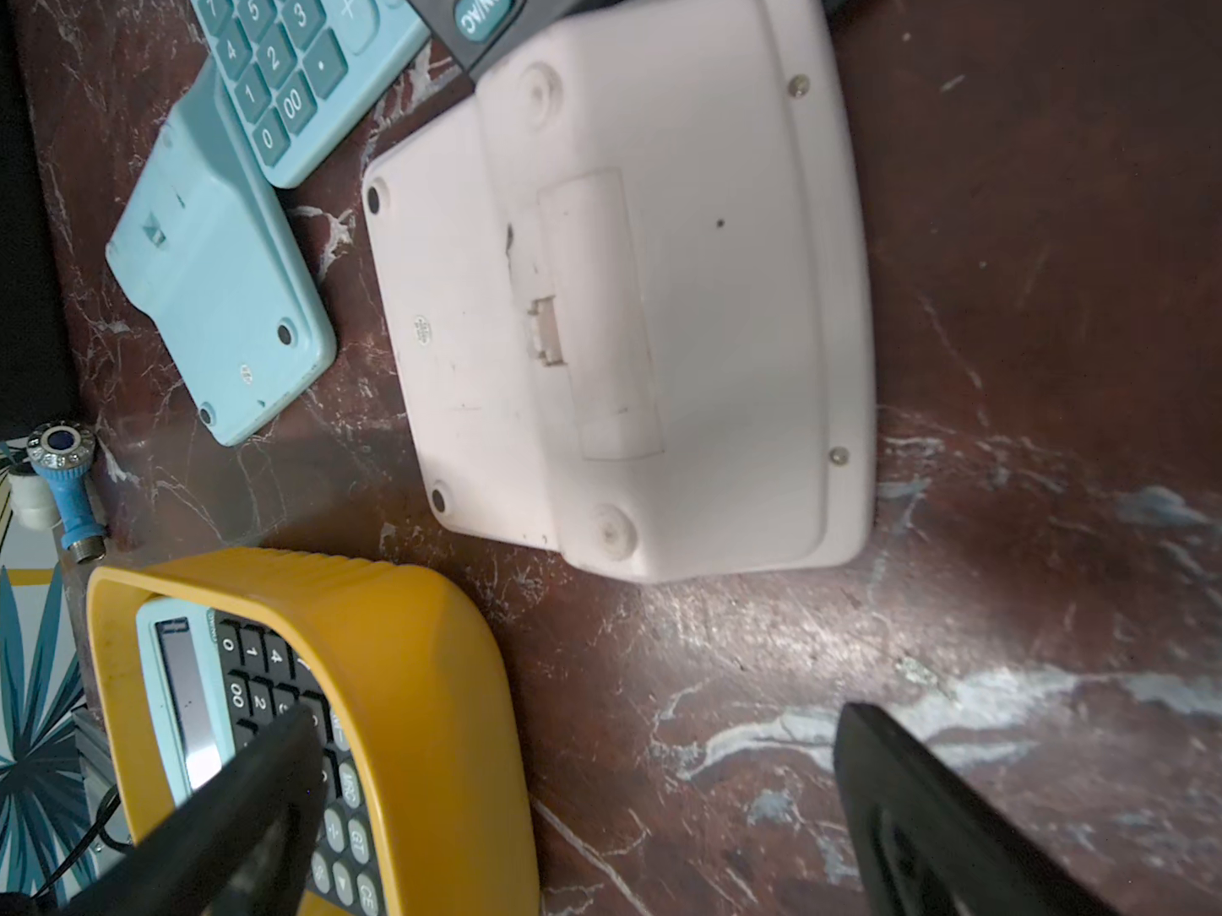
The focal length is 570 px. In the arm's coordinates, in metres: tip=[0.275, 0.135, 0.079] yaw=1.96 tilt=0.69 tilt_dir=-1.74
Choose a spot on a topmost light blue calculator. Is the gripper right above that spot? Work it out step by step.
Topmost light blue calculator: at (312, 29)
Going straight down, the gripper lands at: (730, 587)
Gap right in the image ≈ -0.147 m
Gap up in the image ≈ 0.160 m
Image right, in the arm's axes = (cos(yaw), sin(yaw)) = (cos(1.96), sin(1.96)) = (-0.379, 0.925)
Image up, in the arm's axes = (-sin(yaw), cos(yaw)) = (-0.925, -0.379)
Move = gap right · image right + gap up · image up = -0.147 · (-0.379, 0.925) + 0.160 · (-0.925, -0.379) = (-0.092, -0.197) m
Target = tip + move = (0.275, 0.135) + (-0.092, -0.197) = (0.183, -0.062) m
Distance to move = √((-0.092)² + (-0.197)²) = 0.217 m
Lined up (within 0.02 m)? 0.217 ≥ 0.02, so no
